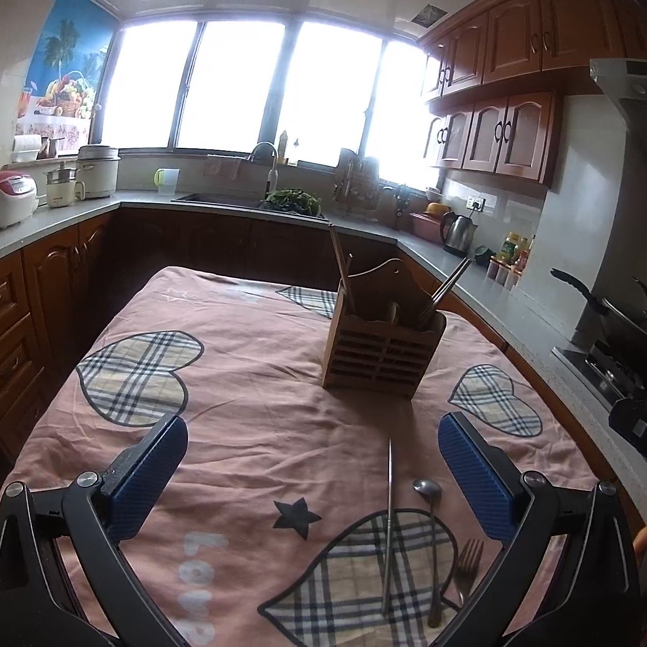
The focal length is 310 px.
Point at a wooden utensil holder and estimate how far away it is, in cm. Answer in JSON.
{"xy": [370, 353], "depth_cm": 40.0}
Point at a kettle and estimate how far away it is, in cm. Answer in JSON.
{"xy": [458, 230], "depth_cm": 145.6}
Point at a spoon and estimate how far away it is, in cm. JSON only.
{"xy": [428, 488], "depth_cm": 28.6}
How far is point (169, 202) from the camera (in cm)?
130.0
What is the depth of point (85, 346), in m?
1.152
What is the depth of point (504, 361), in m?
0.594
